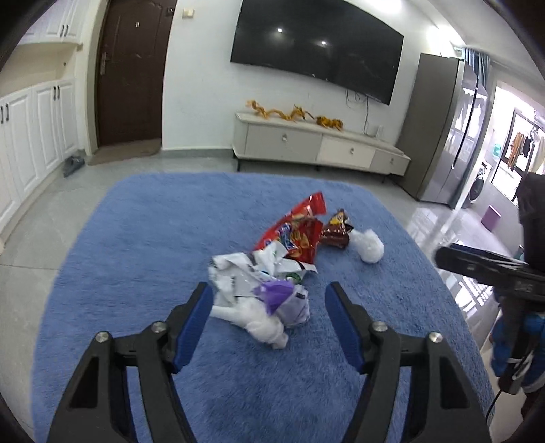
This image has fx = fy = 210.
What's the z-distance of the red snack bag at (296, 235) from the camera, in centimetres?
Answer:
Looks like 23.5 cm.
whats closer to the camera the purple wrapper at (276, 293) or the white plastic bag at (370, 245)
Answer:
The purple wrapper is closest.
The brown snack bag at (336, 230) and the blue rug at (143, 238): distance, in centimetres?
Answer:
Close to 26.2 cm.
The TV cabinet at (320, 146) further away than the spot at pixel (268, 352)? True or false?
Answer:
True.
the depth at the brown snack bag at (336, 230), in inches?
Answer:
The depth is 11.0 in.
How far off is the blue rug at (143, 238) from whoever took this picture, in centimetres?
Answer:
That's 24.2 cm.
